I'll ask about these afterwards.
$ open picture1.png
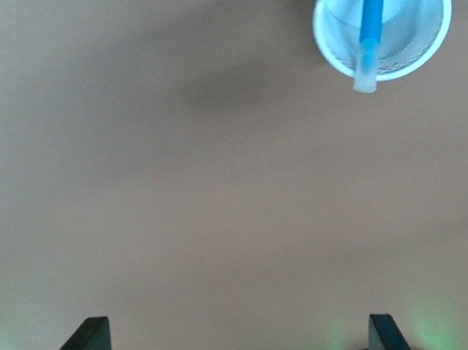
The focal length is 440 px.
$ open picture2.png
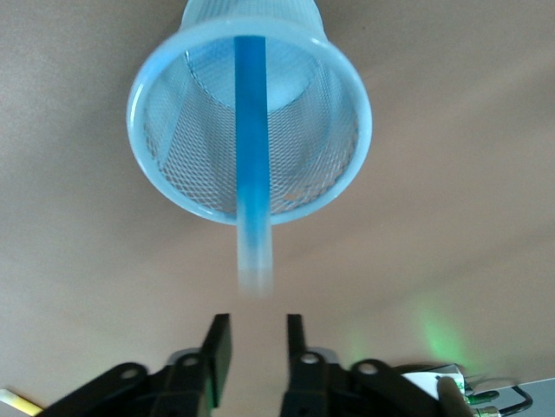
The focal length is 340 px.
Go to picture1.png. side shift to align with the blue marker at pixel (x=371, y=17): Right 87 mm.
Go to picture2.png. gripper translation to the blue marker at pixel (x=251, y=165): Left 1 mm, then up 80 mm, then back 10 mm.
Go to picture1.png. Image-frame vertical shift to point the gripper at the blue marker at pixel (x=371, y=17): Up.
